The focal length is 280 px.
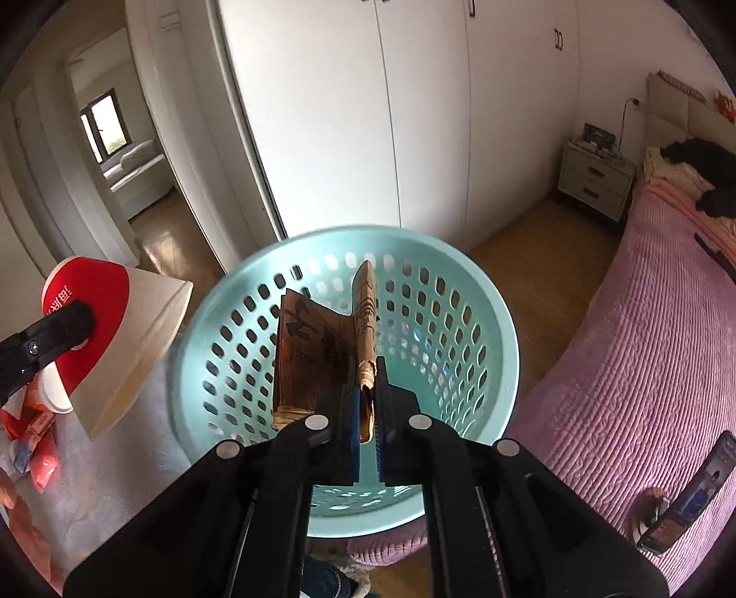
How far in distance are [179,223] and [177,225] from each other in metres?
0.028

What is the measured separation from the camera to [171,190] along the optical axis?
2.727 meters

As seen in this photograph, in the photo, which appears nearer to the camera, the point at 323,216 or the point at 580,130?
the point at 323,216

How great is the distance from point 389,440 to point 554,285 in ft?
4.099

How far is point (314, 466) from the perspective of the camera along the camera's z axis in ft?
0.220

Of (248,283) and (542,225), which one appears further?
(542,225)

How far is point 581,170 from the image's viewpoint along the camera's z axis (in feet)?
3.885

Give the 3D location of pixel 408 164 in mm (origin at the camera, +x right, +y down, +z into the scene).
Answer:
(118, -372, 722)

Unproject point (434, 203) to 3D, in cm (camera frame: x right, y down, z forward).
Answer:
(22.4, -31.5, 88.4)

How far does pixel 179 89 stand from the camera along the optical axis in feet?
1.993

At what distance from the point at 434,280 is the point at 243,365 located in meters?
0.198

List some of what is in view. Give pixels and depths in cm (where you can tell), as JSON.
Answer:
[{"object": "nightstand", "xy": [594, 180], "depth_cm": 114.2}, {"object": "basket", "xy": [460, 322], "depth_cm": 22.7}, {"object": "phone", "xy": [695, 492]}, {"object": "pink bed", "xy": [644, 345]}, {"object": "brown printed paper bag", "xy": [318, 354], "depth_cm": 15.4}]

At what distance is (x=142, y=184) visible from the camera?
2.358 metres

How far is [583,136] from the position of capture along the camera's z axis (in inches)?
48.35

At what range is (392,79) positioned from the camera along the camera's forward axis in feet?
1.733

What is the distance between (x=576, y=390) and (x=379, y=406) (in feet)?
1.167

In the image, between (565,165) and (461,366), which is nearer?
(461,366)

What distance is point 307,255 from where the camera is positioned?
275mm
